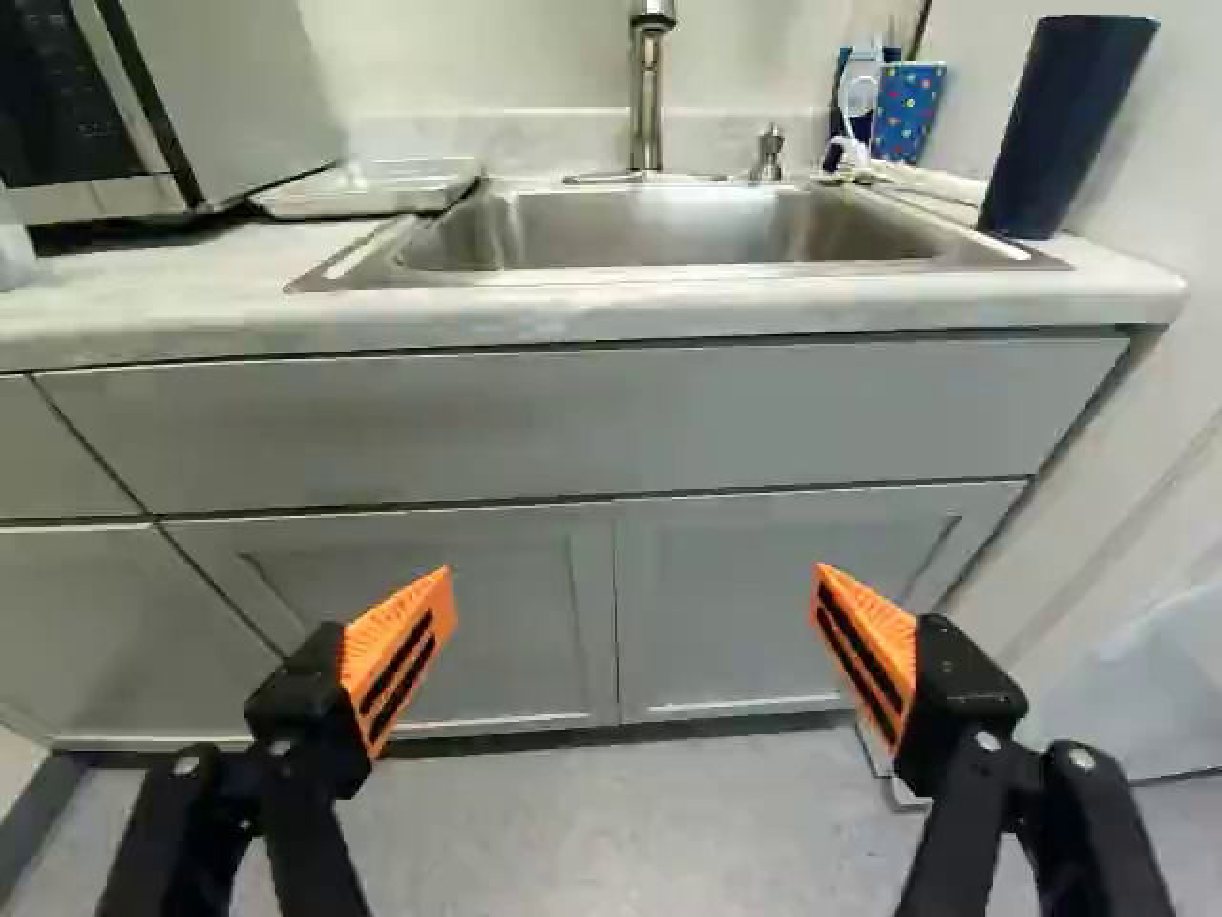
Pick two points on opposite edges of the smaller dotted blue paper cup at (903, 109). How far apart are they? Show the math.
Real span ~ 8.0 cm
Endpoints: (876, 105), (933, 115)
Apparent span = sqrt((933 - 876)**2 + (115 - 105)**2) = 58 px
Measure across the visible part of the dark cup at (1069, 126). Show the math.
Real span ~ 7.9 cm
Endpoints: (1016, 100), (1100, 141)
Apparent span = sqrt((1100 - 1016)**2 + (141 - 100)**2) = 93 px
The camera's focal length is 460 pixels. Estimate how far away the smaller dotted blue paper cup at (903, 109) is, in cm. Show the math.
Depth = focal length * real span / apparent span = 460 * 8.0 / 58 = 63.4 cm
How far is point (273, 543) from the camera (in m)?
0.474
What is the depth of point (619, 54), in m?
0.709
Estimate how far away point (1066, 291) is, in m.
0.354
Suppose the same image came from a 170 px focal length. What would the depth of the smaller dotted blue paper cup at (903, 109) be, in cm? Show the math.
Depth = focal length * real span / apparent span = 170 * 8.0 / 58 = 23.4 cm
